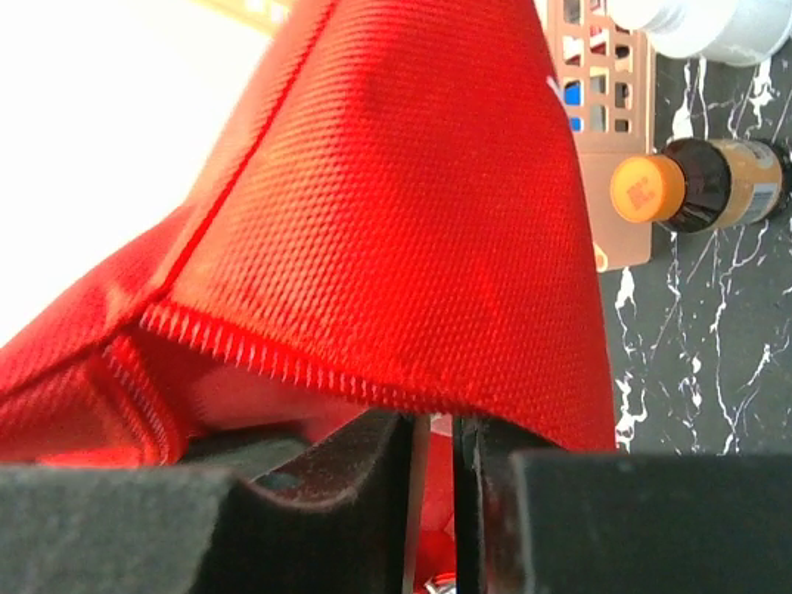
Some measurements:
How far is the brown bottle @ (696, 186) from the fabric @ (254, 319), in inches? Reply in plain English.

Taking depth into account, the brown bottle @ (696, 186) and the fabric @ (254, 319) are 8.5in apart.

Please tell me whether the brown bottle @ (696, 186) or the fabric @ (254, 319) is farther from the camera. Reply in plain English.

When the brown bottle @ (696, 186) and the fabric @ (254, 319) are compared by camera distance, the farther is the brown bottle.

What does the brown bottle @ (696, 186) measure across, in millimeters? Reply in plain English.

Measured across, the brown bottle @ (696, 186) comes to 40mm.

